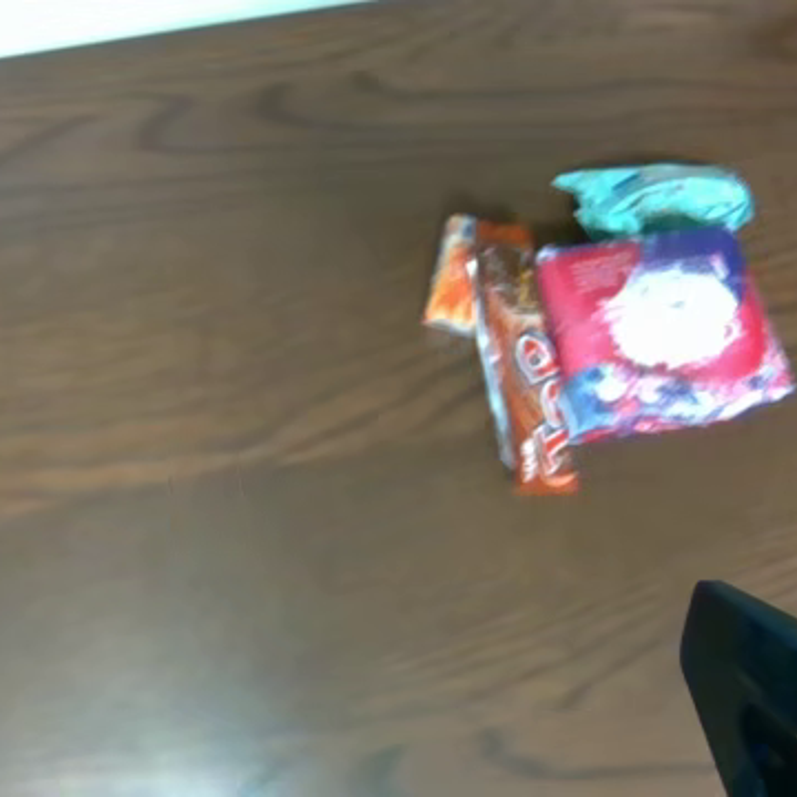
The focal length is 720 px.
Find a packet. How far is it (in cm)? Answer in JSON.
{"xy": [512, 339], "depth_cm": 45.5}
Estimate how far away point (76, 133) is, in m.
0.537
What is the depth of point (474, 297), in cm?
46.6
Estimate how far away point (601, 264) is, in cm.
44.4
